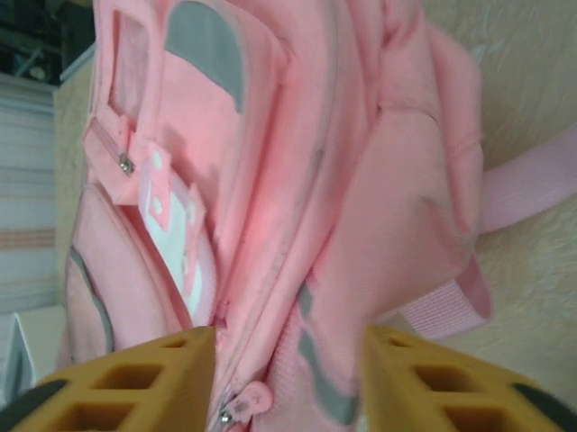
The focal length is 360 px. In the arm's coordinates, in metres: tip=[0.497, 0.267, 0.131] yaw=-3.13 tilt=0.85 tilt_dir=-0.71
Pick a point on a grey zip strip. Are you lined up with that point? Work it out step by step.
Grey zip strip: at (106, 319)
Going straight down, the gripper lands at: (342, 323)
Error right in the image: about -0.230 m
Error up in the image: about -0.040 m
Image right, in the arm's axes = (cos(yaw), sin(yaw)) = (cos(-3.13), sin(-3.13)) = (-1.000, -0.012)
Image up, in the arm's axes = (-sin(yaw), cos(yaw)) = (0.012, -1.000)
Move = error right * image right + error up * image up = -0.230 * (-1.000, -0.012) + (-0.040) * (0.012, -1.000) = (0.230, 0.043) m
Goal = tip + move = (0.497, 0.267) + (0.230, 0.043) = (0.727, 0.310) m
Length of the move = sqrt(0.230^2 + 0.043^2) = 0.234 m
Lined up (within 0.02 m)? 0.234 >= 0.02, so no
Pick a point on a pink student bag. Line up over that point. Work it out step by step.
Pink student bag: at (283, 197)
Going straight down, the gripper lands at: (342, 323)
Error right in the image: about -0.021 m
Error up in the image: about 0.041 m
Image right, in the arm's axes = (cos(yaw), sin(yaw)) = (cos(-3.13), sin(-3.13)) = (-1.000, -0.012)
Image up, in the arm's axes = (-sin(yaw), cos(yaw)) = (0.012, -1.000)
Move = error right * image right + error up * image up = -0.021 * (-1.000, -0.012) + 0.041 * (0.012, -1.000) = (0.021, -0.041) m
Goal = tip + move = (0.497, 0.267) + (0.021, -0.041) = (0.518, 0.226) m
Length of the move = sqrt(0.021^2 + (-0.041)^2) = 0.046 m
Already lined up (within 0.02 m)? 0.046 >= 0.02, so no
